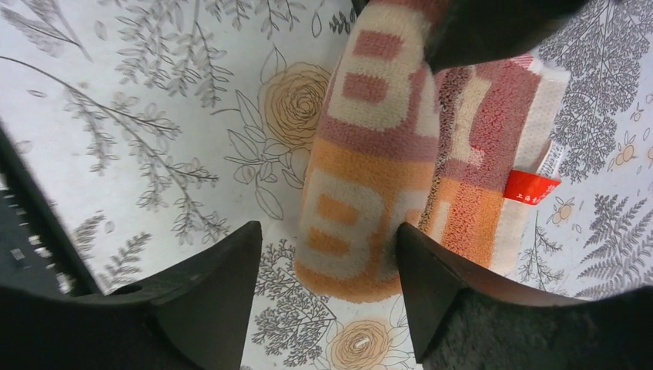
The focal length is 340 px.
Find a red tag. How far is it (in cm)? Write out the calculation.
Pixel: (529, 186)
Edge pixels: (506, 182), (548, 193)
Apparent size = sqrt((548 - 506)^2 + (193 - 182)^2) = 43 px
Actual size ≈ 2.2 cm
Depth = focal length * actual size / apparent size = 340 * 2.2 / 43 = 17.4 cm
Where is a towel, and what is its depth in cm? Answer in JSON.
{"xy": [377, 185], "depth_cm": 13.0}
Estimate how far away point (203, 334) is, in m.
0.08
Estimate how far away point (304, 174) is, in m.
0.16
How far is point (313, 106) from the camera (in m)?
0.16
